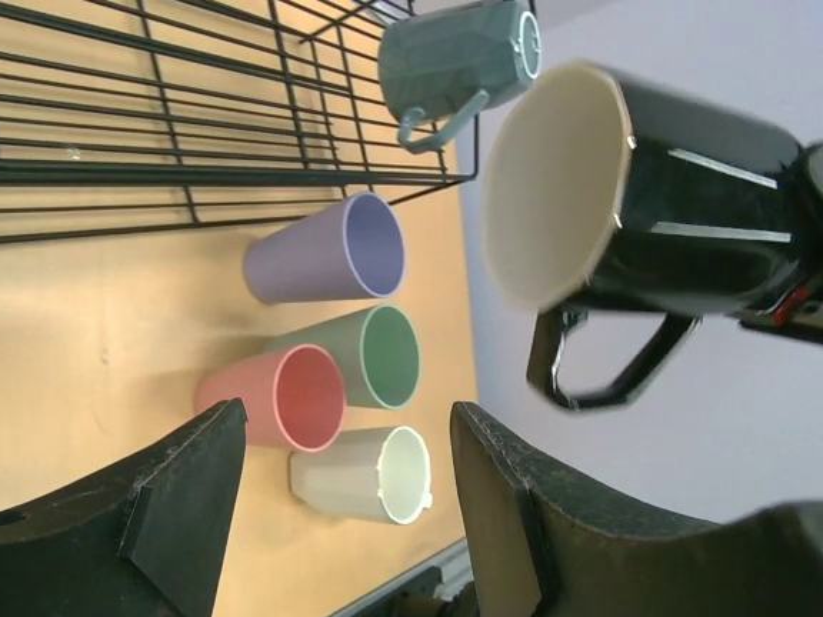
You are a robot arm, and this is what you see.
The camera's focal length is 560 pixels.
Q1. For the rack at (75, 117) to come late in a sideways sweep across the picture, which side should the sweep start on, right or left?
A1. right

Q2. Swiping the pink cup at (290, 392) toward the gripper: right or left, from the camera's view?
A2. right

